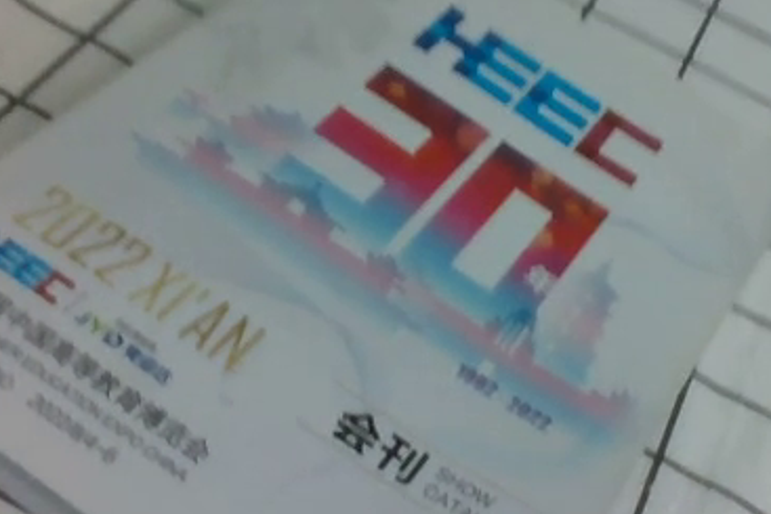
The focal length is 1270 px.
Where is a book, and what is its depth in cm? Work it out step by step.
Pixel: (362, 313)
Opposite edges: (56, 120), (628, 482)
Span in pixels = √((628 - 56)² + (482 - 120)²) = 677 px
Real span ≈ 21.4 cm
Depth = focal length × real span / span in pixels = 1270 × 21.4 / 677 = 40.1 cm
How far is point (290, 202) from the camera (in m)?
0.418
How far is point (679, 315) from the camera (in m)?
0.444
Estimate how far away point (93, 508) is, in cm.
33.2
